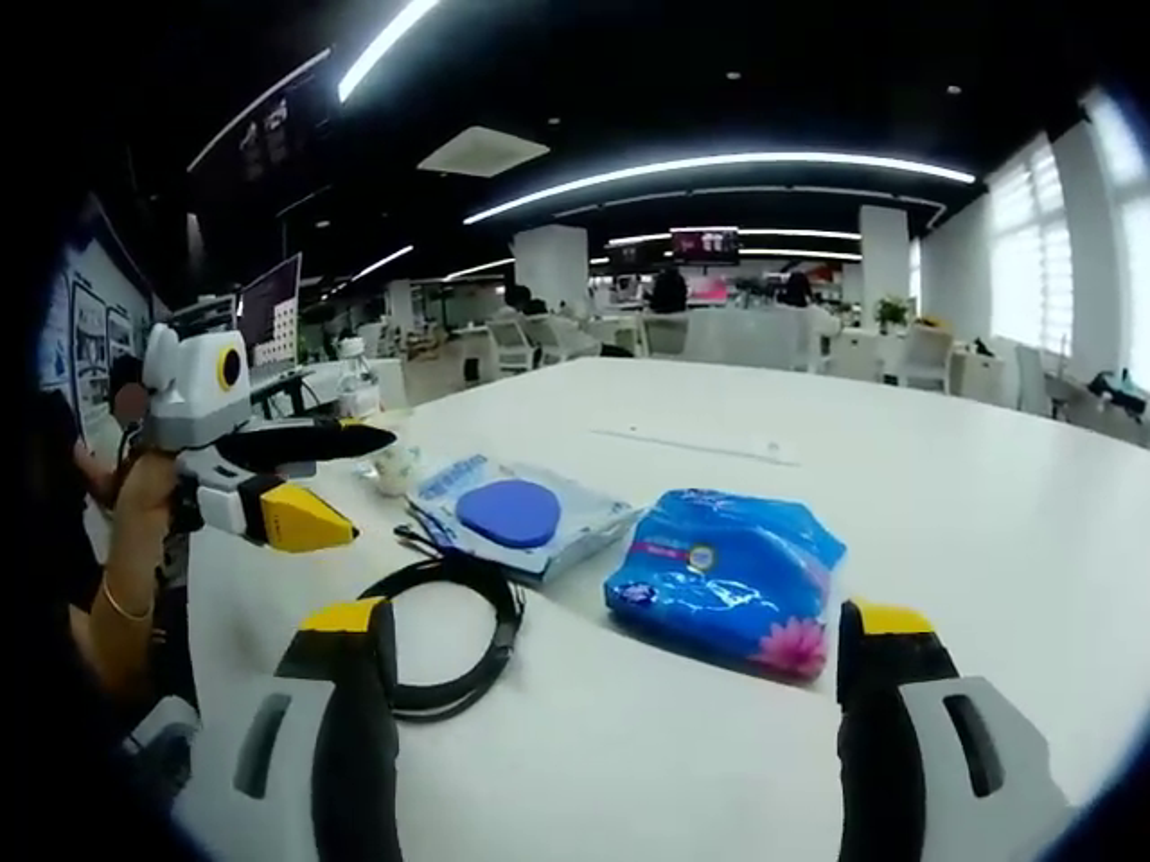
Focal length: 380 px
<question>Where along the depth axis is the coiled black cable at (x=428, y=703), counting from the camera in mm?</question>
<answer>149</answer>
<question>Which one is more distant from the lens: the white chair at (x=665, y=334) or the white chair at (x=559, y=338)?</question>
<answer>white chair at (x=559, y=338)</answer>
